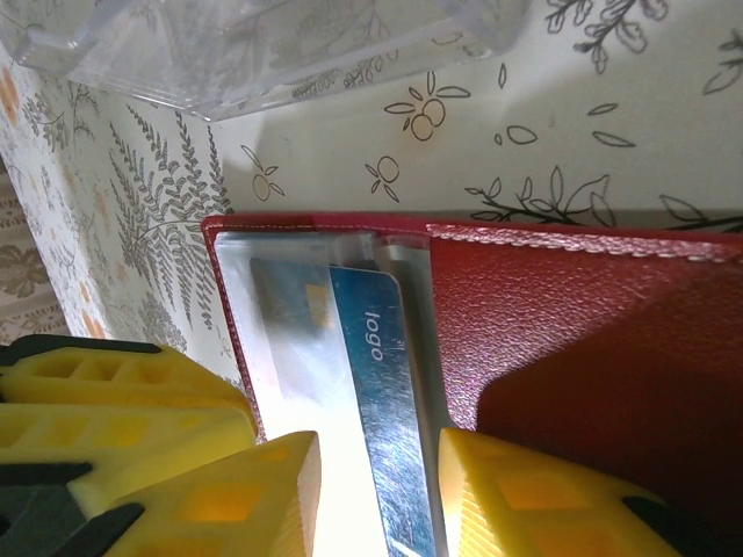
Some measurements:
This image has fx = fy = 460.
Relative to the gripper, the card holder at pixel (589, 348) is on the right.
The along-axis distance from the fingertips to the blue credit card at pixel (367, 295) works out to 2 centimetres.
